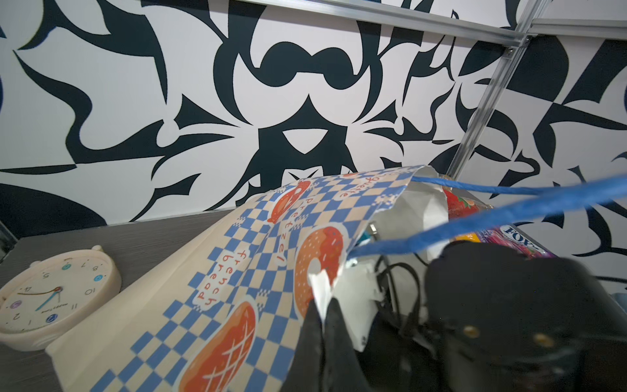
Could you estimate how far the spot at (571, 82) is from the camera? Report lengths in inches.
It's about 21.3 inches away.
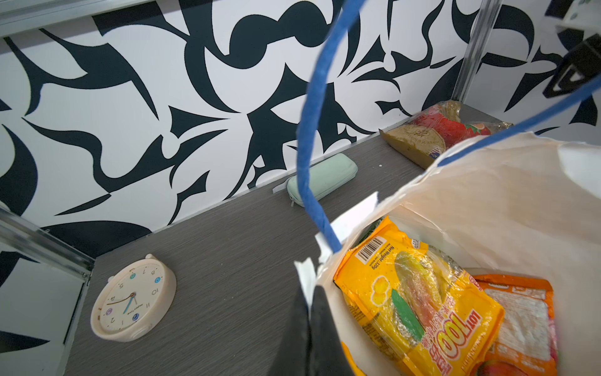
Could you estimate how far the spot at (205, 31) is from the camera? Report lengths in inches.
It's about 14.7 inches away.
